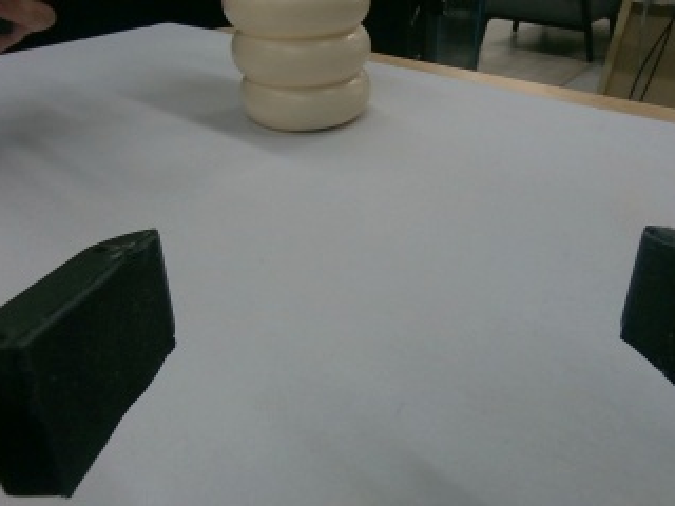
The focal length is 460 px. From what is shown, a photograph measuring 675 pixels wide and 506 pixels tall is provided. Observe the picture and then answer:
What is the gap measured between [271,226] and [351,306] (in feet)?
0.25

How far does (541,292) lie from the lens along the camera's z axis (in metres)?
0.20

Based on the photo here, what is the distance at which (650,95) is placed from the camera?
4.179ft

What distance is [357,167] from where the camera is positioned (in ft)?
0.98

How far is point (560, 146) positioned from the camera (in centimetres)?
31.3

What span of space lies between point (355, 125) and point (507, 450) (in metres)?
0.27

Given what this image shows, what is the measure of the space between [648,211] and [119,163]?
12.95 inches

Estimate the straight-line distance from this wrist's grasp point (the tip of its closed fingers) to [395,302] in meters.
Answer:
0.09

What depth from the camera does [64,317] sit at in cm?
6.3

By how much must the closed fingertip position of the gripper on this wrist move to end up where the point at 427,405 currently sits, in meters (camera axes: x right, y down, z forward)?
(0.015, 0.046, 0.044)

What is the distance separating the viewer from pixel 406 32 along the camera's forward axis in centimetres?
155.9

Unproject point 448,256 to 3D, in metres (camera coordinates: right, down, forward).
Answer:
(0.054, 0.002, 0.220)

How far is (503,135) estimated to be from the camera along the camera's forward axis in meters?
0.33

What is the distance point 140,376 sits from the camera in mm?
81

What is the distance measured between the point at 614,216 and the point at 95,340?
0.26 m

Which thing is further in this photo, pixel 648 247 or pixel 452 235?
pixel 452 235

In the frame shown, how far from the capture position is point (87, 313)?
0.07m

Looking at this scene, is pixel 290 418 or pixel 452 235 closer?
pixel 290 418

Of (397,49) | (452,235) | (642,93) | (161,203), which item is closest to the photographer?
(452,235)

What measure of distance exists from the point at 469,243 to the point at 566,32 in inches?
167.45

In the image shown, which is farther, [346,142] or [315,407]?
[346,142]

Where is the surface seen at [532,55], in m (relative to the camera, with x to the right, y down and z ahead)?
(1.377, -1.390, 3.136)

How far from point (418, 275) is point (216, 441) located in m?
0.11

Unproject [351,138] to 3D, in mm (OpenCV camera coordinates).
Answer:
(11, -84, 337)

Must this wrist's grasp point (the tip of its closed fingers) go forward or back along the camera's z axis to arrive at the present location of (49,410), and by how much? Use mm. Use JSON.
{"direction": "back", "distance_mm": 51}

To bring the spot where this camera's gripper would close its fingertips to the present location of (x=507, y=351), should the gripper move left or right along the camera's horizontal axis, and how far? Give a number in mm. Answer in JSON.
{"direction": "right", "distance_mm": 50}

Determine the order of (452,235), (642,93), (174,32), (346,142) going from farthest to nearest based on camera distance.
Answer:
(642,93)
(174,32)
(346,142)
(452,235)
